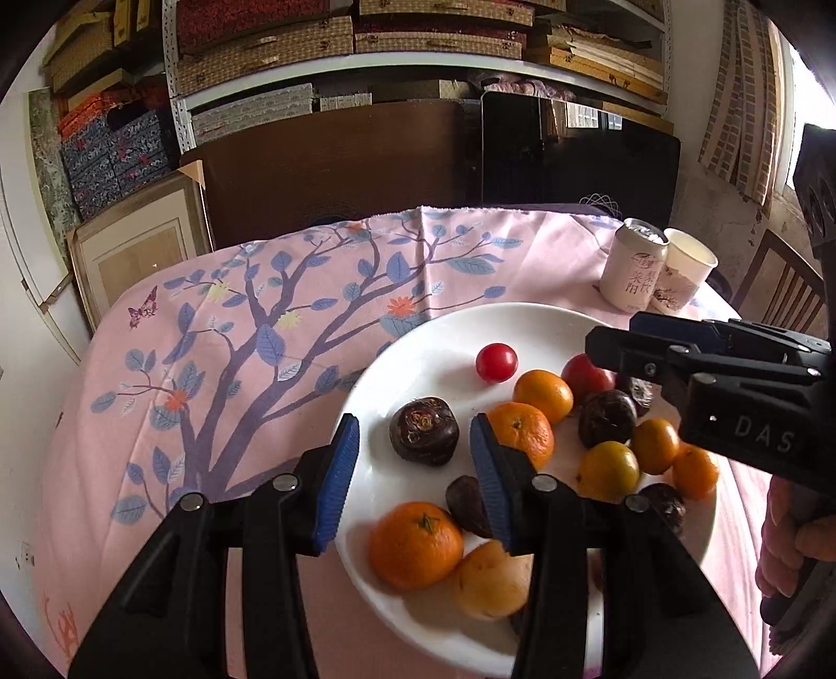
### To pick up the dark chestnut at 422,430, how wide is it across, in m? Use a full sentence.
The real-world width of the dark chestnut at 422,430 is close to 0.041 m.

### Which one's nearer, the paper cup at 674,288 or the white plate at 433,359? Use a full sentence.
Depth-wise, of the paper cup at 674,288 and the white plate at 433,359, the nearer is the white plate.

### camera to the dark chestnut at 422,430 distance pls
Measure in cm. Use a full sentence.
The camera sees the dark chestnut at 422,430 at a depth of 18.1 cm.

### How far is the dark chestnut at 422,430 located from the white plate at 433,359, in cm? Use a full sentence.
From the dark chestnut at 422,430 to the white plate at 433,359 it is 6.0 cm.

